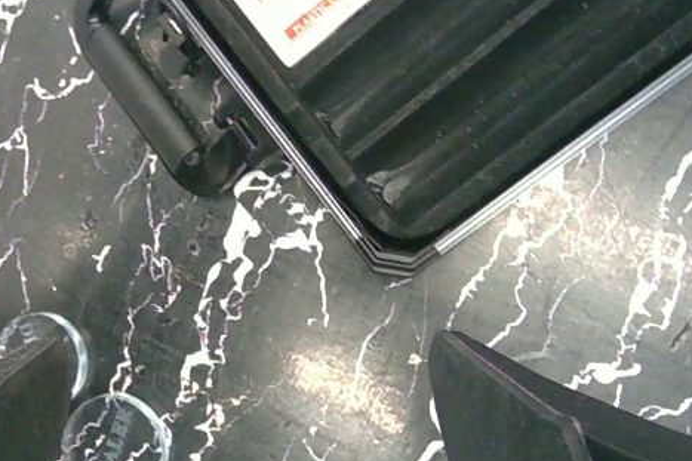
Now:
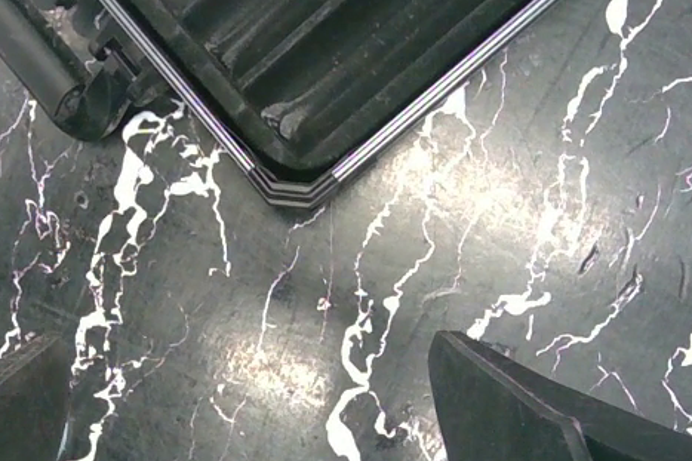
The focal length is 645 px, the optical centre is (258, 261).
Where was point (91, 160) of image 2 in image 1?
[204, 212]
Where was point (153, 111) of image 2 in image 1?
[263, 171]
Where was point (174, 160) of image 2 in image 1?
[280, 217]
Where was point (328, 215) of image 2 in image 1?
[423, 276]
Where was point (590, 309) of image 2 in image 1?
[680, 382]
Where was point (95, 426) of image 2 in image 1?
[194, 455]
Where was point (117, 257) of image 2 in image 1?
[224, 302]
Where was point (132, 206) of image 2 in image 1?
[240, 257]
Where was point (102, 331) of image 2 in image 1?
[206, 369]
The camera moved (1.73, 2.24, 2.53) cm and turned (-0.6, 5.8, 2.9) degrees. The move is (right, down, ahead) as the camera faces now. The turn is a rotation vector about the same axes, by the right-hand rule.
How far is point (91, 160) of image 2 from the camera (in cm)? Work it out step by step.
In image 1: (204, 212)
Lens distortion: small
With the camera's turn undone = (204, 212) rotated by (0.6, -5.8, -2.9) degrees = (135, 209)
Disparity in y = 209 − 160 = 49 px
Pixels from centre = 209 − 261 = -52 px
Depth = (focal length × move down − pixels from centre × move ahead) ÷ disparity = (645 × 2.24 − (-52) × 2.53) ÷ 49 = (1444.8 − (-131.56)) ÷ 49 = 1576.36 ÷ 49 = 32.2 cm
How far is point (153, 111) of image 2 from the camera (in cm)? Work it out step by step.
In image 1: (263, 171)
Lens distortion: small
With the camera's turn undone = (263, 171) rotated by (0.6, -5.8, -2.9) degrees = (193, 165)
Disparity in y = 165 − 111 = 54 px
Pixels from centre = 165 − 261 = -96 px
Depth = (focal length × move down − pixels from centre × move ahead) ÷ disparity = (645 × 2.24 − (-96) × 2.53) ÷ 54 = (1444.8 − (-242.88)) ÷ 54 = 1687.68 ÷ 54 = 31.3 cm
